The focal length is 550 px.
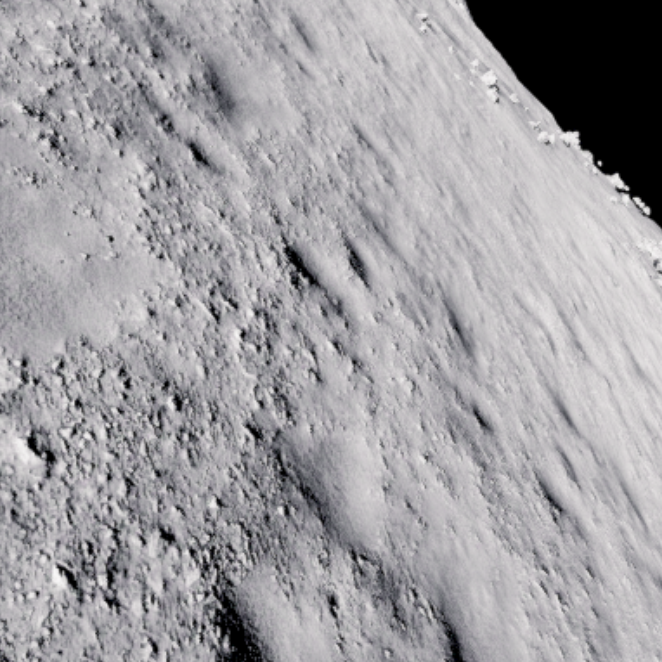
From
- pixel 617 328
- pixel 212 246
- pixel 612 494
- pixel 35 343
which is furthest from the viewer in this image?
pixel 617 328

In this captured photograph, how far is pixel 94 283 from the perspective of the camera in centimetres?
346

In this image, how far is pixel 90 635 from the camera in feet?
8.26

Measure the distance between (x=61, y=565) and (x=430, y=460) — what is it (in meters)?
3.33

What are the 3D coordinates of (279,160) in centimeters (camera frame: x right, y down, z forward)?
(-54, -194, 615)

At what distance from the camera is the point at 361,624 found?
363 cm

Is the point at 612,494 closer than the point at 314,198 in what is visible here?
No

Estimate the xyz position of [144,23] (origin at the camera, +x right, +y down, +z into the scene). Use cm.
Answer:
(-187, -316, 560)

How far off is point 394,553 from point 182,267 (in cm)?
259

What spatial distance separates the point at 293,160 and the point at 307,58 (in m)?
3.36

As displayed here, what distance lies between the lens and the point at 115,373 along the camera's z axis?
3247 millimetres

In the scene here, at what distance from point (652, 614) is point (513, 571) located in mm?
3195

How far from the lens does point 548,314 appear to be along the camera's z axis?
414 inches

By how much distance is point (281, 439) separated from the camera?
13.0 feet

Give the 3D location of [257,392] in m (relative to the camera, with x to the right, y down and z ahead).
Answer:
(-0.49, 0.41, 4.03)

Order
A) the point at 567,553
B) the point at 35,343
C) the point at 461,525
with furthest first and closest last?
1. the point at 567,553
2. the point at 461,525
3. the point at 35,343

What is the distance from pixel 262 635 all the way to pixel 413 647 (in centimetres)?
128

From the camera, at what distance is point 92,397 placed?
3.07 m

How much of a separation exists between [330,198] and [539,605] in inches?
188

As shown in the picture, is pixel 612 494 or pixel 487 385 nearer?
pixel 487 385

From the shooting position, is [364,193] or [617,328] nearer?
[364,193]

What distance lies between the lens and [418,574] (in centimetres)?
425

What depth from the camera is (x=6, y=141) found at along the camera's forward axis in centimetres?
353
